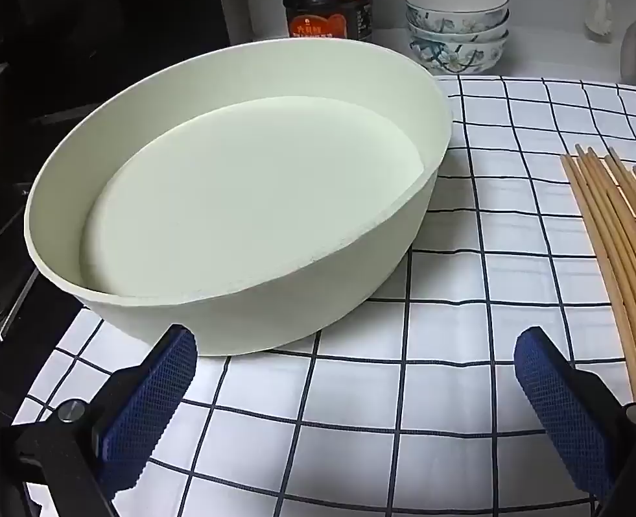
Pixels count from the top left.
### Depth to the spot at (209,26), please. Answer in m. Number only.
0.399

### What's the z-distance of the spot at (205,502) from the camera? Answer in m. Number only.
0.156

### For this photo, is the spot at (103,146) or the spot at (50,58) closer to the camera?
spot at (103,146)

